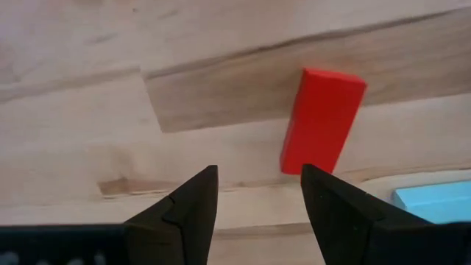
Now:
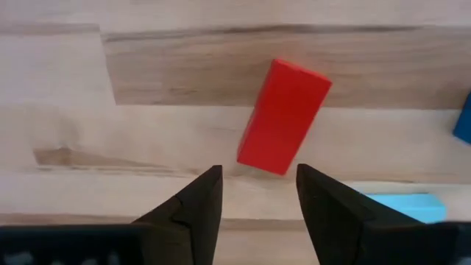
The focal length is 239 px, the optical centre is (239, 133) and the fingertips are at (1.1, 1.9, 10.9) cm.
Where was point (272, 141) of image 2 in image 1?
[314, 148]
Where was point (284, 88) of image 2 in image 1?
[319, 96]
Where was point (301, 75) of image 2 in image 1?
[333, 80]
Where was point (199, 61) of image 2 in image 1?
[232, 83]
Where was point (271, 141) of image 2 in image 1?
[312, 148]
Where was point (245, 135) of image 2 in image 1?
[285, 144]
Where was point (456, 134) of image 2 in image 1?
out of view
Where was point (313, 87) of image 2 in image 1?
[348, 90]
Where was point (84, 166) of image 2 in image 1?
[141, 192]
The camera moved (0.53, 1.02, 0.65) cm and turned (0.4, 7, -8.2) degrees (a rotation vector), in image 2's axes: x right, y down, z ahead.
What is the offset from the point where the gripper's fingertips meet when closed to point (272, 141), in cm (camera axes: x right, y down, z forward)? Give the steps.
In image 1: (314, 148)
Lens distortion: small
Without the rotation = (314, 148) rotated by (-0.4, -7, 8.2) degrees = (280, 157)
Disparity in y = 157 - 141 = 16 px
Pixels from centre = 157 - 133 = 24 px
Depth = (focal length · move down - pixels from centre · move ahead) / disparity = (239 · 1.02 - 24 · 0.65) / 16 = (243.78 - 15.6) / 16 = 228.18 / 16 = 14.3 cm
Right of the camera = (x - centre x) · depth / focal length = (272 - 239) · 14.3 / 239 = 2.0 cm
Down from the camera = (y - centre y) · depth / focal length = (141 - 133) · 14.3 / 239 = 0.5 cm
Offset = (right, down, depth) - fingertips = (2.0, 0.5, 14.3) - (1.1, 1.9, 10.9) = (0.9, -1.4, 3.4) cm
Is that point where the fingertips would close? no
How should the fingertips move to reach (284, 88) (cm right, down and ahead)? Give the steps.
In image 1: (319, 96)
Lens distortion: small
Without the rotation = (319, 96) rotated by (-0.4, -7, 8.2) degrees = (292, 108)
Disparity in y = 108 - 88 = 20 px
Pixels from centre = 108 - 133 = -25 px
Depth = (focal length · move down - pixels from centre · move ahead) / disparity = (239 · 1.02 - (-25) · 0.65) / 20 = (243.78 - (-16.25)) / 20 = 260.03 / 20 = 13.0 cm
Right of the camera = (x - centre x) · depth / focal length = (284 - 239) · 13.0 / 239 = 2.4 cm
Down from the camera = (y - centre y) · depth / focal length = (88 - 133) · 13.0 / 239 = -2.4 cm
Offset = (right, down, depth) - fingertips = (2.4, -2.4, 13.0) - (1.1, 1.9, 10.9) = (1.3, -4.3, 2.1) cm
Is that point where the fingertips would close? no
